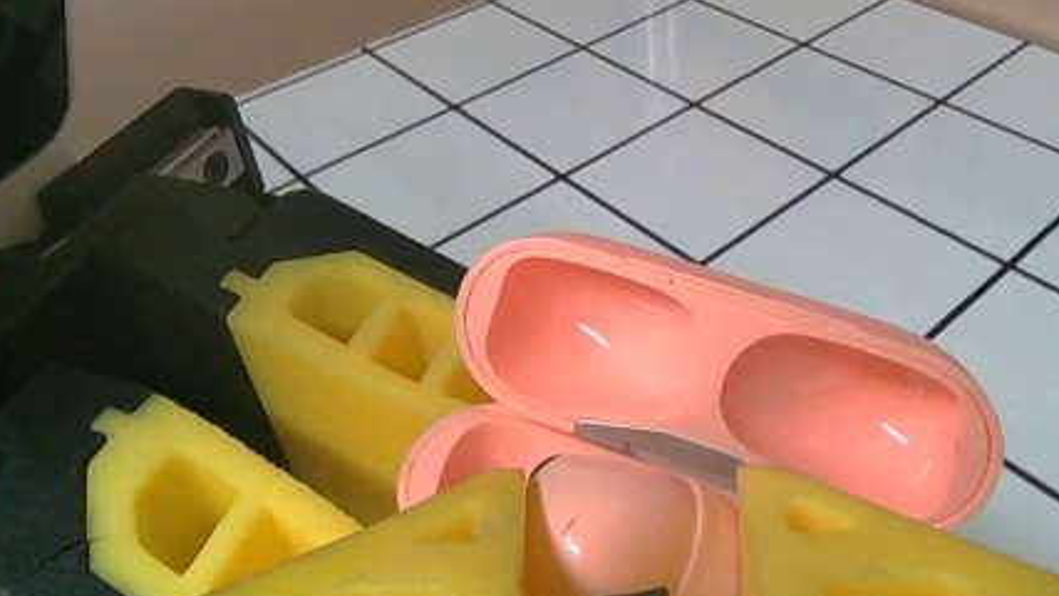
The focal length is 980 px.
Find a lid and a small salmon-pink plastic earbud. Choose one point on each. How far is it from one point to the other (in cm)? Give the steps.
Lid: pixel (596, 341), depth ≈ 11.5 cm
Small salmon-pink plastic earbud: pixel (636, 547), depth ≈ 8.1 cm
Gap in the image plane ≈ 1.2 cm
Depth gap = 11.5 − 8.1 = 3.4 cm
Straight-line distance = √(gap in the image plane² + depth gap²) = √(1.2² + 3.4²) = 3.6 cm
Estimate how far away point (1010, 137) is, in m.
0.530
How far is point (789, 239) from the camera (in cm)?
46.8
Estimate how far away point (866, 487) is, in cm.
10.6
